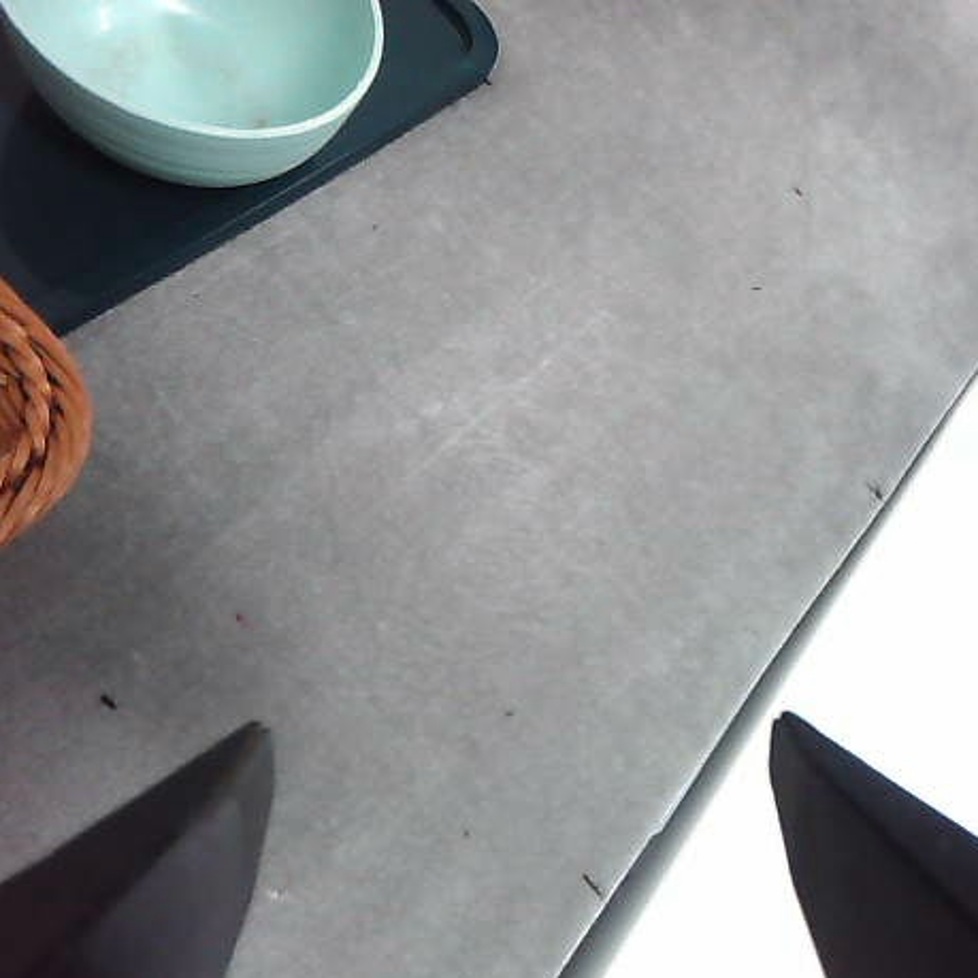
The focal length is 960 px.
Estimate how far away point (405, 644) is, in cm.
31.5
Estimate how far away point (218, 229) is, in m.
0.34
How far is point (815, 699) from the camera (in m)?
0.38
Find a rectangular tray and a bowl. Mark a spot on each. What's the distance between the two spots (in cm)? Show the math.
Rectangular tray: at (79, 233), depth ≈ 31.9 cm
Bowl: at (218, 94), depth ≈ 36.1 cm
Gap across the image ≈ 7.1 cm
Depth gap = 36.1 - 31.9 = 4.2 cm
Distance = sqrt(gap across the image^2 + depth gap^2) = sqrt(7.1^2 + 4.2^2) = 8.2 cm
